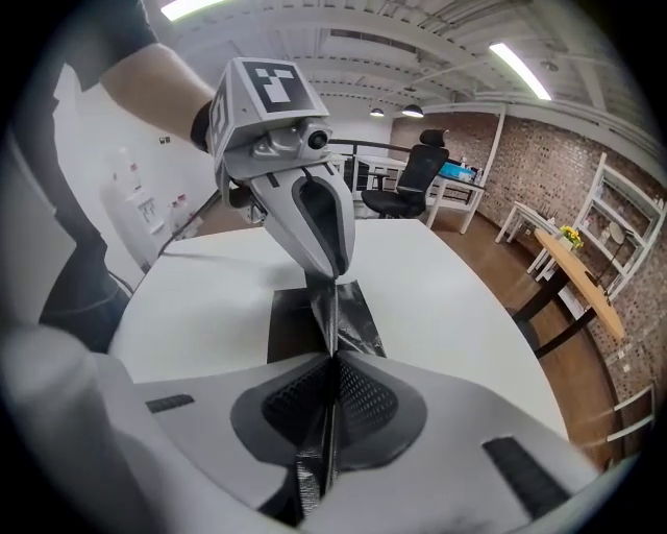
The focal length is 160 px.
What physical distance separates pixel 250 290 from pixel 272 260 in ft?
0.201

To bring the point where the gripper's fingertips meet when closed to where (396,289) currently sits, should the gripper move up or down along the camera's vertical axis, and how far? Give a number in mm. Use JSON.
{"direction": "up", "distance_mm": 27}

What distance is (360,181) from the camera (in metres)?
2.497

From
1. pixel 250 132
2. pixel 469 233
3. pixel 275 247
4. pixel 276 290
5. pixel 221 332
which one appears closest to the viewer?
pixel 250 132

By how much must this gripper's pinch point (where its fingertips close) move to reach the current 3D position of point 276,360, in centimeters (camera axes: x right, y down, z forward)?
(-4.7, 3.0, 2.1)

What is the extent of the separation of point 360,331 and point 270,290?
0.119 meters

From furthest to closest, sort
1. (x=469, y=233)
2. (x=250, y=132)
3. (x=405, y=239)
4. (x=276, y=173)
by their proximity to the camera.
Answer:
1. (x=469, y=233)
2. (x=405, y=239)
3. (x=276, y=173)
4. (x=250, y=132)

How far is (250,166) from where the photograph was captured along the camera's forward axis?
9.7 cm

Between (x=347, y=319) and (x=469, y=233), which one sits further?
(x=469, y=233)

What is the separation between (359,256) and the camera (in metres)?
0.246

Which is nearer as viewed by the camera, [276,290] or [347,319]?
[347,319]

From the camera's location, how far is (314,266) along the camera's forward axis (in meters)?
0.118

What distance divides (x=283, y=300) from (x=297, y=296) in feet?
0.054

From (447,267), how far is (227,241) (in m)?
0.403

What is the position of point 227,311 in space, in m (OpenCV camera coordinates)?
(-0.128, 0.049, 0.162)

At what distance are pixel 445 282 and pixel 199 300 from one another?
1.148 ft

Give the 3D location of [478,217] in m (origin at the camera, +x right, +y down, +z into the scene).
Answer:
(3.111, -1.137, 2.629)

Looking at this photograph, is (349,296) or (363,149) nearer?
(349,296)

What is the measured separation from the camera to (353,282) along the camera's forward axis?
0.670ft

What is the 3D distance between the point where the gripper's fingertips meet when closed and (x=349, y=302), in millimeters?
76

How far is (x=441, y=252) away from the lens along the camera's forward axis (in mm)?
266

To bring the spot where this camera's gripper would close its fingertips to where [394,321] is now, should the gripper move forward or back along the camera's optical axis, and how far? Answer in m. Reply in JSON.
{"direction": "forward", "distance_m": 0.057}

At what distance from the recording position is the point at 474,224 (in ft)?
7.601

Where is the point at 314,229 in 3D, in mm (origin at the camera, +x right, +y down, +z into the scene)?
(-17, -31, 119)

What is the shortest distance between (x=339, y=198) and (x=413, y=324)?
6.18 inches

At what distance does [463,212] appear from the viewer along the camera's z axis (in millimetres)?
2731

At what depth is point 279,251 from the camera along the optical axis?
0.246 metres
